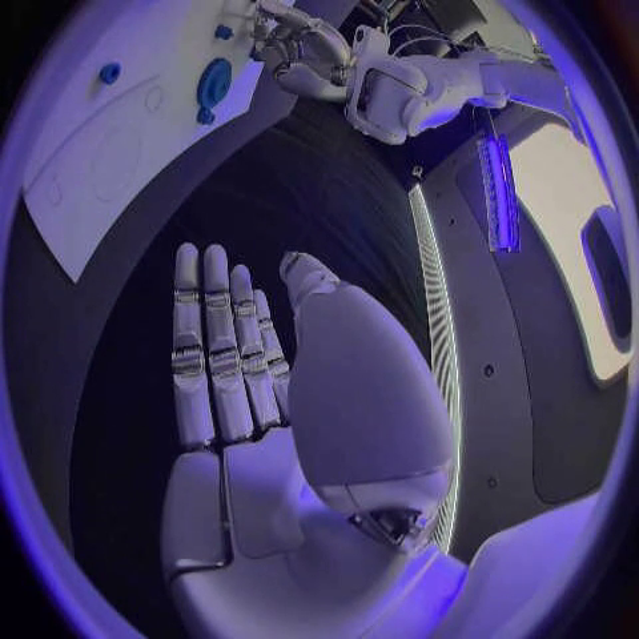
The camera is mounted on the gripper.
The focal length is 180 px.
1. Tell me the distance from the viewpoint to the spot at (176,224). Measure in cm. No need to be exact.
Approximately 26 cm.
2. How far does the camera sit from the spot at (175,179)? Measure in cm. No need to be exact.
Roughly 20 cm.
3. What's the depth to the spot at (177,156)? Measure in cm. No need to be exact.
It's about 18 cm away.
